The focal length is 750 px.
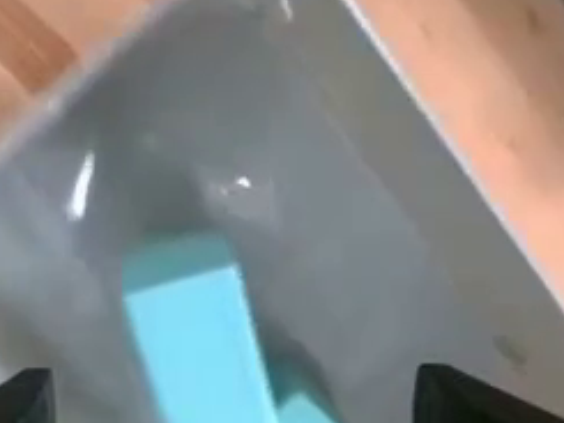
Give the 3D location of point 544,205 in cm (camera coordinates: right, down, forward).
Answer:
(8.8, -0.1, 27.0)

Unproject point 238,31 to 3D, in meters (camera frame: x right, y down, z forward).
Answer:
(-0.014, -0.054, 0.228)

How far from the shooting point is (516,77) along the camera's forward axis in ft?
0.834

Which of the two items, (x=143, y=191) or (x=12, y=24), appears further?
(x=143, y=191)

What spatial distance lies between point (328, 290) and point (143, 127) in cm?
8.4

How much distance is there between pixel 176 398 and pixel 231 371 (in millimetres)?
16

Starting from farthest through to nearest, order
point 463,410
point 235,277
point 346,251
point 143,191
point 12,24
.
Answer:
1. point 346,251
2. point 143,191
3. point 12,24
4. point 235,277
5. point 463,410

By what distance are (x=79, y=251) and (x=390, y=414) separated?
0.129 m

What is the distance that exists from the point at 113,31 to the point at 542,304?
0.463 ft

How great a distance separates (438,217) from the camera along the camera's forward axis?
24.6 cm

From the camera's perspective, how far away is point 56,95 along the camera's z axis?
22.4 centimetres

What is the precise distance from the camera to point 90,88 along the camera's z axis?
224 mm

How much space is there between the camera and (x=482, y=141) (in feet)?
0.847

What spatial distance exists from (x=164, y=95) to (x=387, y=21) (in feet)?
0.236

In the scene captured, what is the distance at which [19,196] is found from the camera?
22.9 cm

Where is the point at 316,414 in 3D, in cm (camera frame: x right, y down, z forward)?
(1.0, 6.5, 23.9)

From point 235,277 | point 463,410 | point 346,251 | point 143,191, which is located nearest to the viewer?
point 463,410

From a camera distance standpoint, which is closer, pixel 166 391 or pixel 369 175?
pixel 166 391

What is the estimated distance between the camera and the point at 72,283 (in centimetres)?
24.0

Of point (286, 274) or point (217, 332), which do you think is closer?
point (217, 332)

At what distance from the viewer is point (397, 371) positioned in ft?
0.900

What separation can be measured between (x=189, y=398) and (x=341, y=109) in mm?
101

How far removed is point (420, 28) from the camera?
243 millimetres
